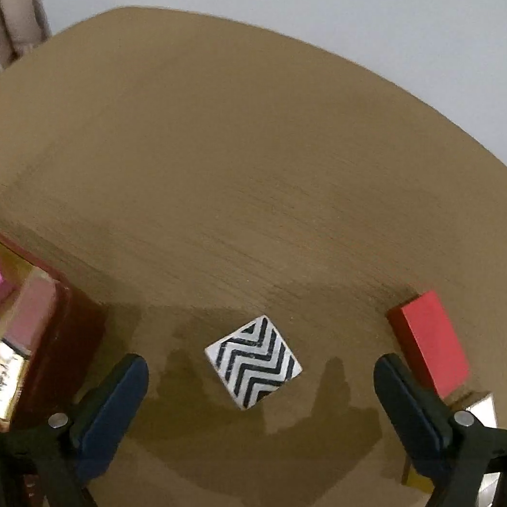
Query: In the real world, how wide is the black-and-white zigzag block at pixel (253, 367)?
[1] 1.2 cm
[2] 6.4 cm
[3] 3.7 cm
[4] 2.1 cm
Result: 3
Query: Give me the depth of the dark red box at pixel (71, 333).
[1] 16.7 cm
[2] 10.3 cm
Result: 2
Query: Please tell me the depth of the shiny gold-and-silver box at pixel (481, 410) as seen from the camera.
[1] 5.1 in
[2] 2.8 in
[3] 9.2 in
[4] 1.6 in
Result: 1
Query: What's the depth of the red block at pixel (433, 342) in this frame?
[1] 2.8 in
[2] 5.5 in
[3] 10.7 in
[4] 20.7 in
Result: 2
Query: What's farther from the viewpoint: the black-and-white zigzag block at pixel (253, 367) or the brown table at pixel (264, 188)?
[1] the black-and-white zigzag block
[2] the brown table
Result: 2
